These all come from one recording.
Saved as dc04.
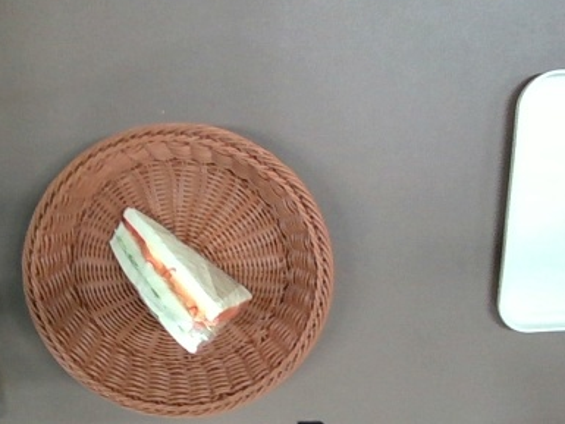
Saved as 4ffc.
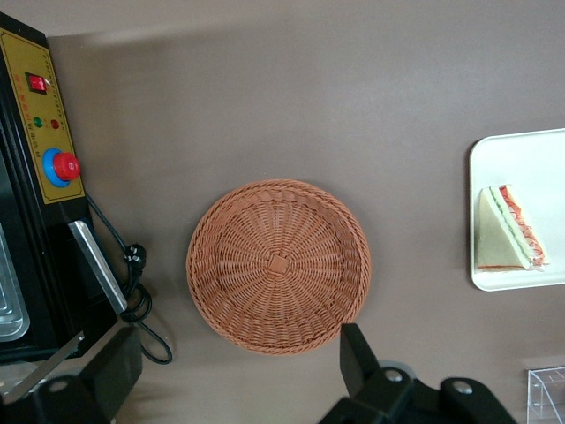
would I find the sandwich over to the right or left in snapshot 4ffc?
right
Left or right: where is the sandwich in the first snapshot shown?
left
